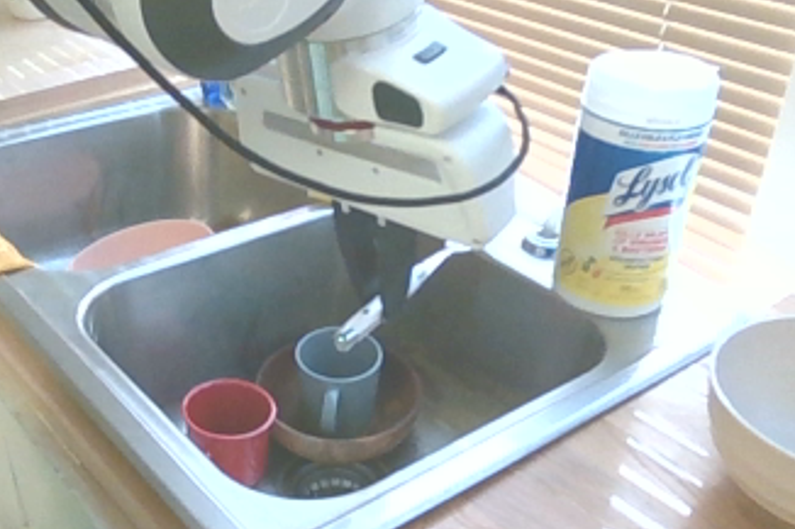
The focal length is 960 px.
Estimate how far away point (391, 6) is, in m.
0.488
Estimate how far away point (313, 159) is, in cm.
60.0
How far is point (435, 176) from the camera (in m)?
0.532
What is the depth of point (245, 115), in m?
0.623
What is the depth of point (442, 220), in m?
0.549
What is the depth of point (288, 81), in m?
0.533
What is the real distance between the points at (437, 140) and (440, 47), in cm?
4.8
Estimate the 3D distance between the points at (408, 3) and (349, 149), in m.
0.099
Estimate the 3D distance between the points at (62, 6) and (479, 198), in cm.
23.5
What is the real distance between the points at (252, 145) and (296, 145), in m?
0.045
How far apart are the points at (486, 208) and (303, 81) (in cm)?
12.1
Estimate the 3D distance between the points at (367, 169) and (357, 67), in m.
0.083
